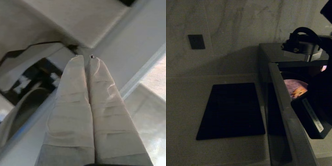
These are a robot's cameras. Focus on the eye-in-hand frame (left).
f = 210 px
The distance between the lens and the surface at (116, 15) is 0.391 meters.
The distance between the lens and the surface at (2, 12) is 1.154 meters.
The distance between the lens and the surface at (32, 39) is 1.179 meters.
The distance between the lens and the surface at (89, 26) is 0.394 meters.
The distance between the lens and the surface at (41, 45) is 1.026 meters.
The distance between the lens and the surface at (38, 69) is 1.034 meters.
